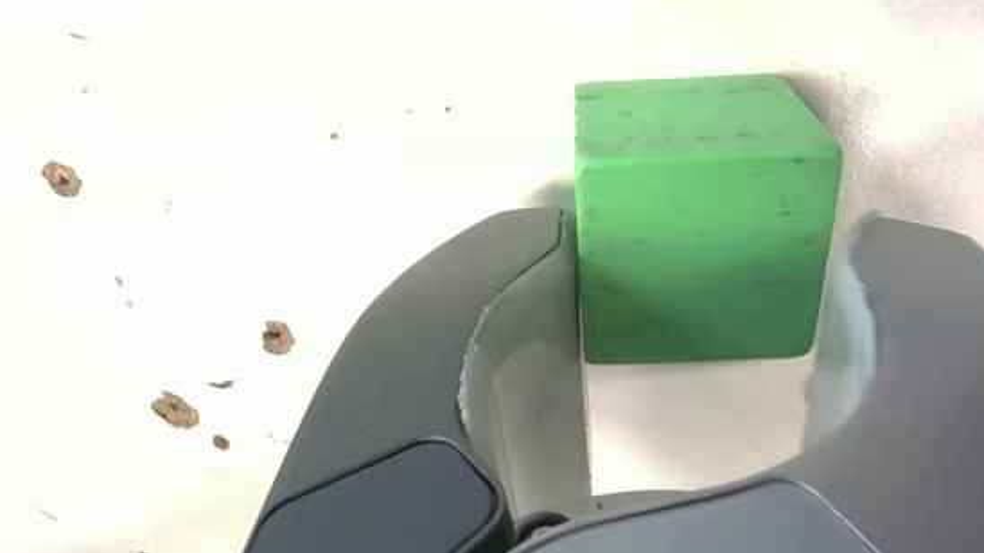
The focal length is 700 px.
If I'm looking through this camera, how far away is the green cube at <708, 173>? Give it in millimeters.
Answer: 102 mm
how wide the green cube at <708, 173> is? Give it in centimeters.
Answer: 3.8 cm
